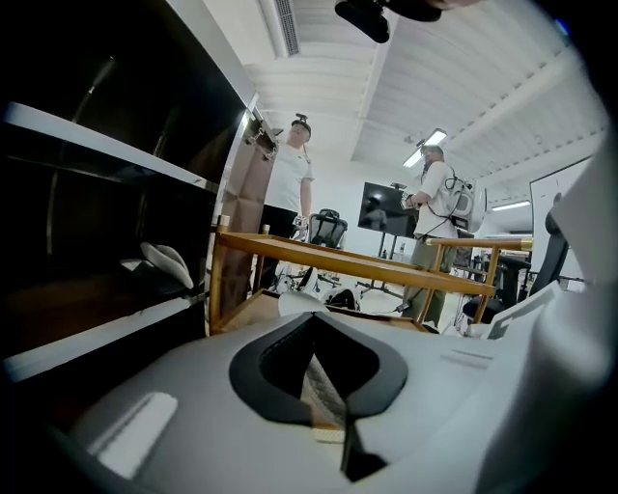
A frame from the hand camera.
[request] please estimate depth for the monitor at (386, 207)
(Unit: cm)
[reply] About 198.2 cm.
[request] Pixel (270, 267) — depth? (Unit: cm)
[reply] About 112.8 cm.
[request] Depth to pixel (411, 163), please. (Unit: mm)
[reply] About 2299 mm.
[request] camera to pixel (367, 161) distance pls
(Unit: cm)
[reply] About 319.2 cm.
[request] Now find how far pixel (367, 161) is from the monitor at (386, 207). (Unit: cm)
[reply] About 194.9 cm.
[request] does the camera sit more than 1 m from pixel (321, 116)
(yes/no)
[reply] Yes.
